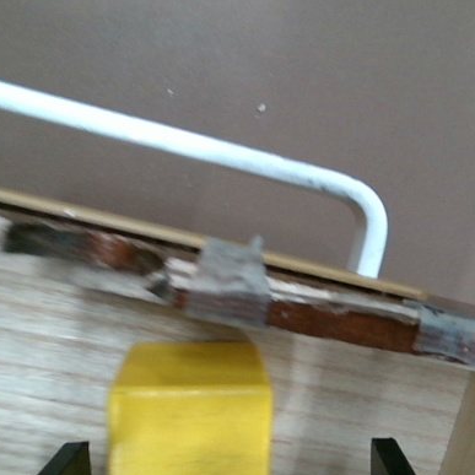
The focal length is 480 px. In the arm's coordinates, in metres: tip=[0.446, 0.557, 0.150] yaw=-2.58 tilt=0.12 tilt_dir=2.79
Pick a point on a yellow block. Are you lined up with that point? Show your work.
Yellow block: at (189, 437)
Going straight down, the gripper lands at: (231, 448)
Error right in the image ≈ -0.013 m
Error up in the image ≈ 0.017 m
Image right, in the arm's axes = (cos(yaw), sin(yaw)) = (cos(-2.58), sin(-2.58)) = (-0.846, -0.533)
Image up, in the arm's axes = (-sin(yaw), cos(yaw)) = (0.533, -0.846)
Move = error right × image right + error up × image up = -0.013 × (-0.846, -0.533) + 0.017 × (0.533, -0.846) = (0.020, -0.007) m
New position = tip + move = (0.446, 0.557) + (0.020, -0.007) = (0.466, 0.550) m
Distance to move = √(0.020² + (-0.007)²) = 0.021 m
Lined up (within 0.02 m)? 0.021 ≥ 0.02, so no
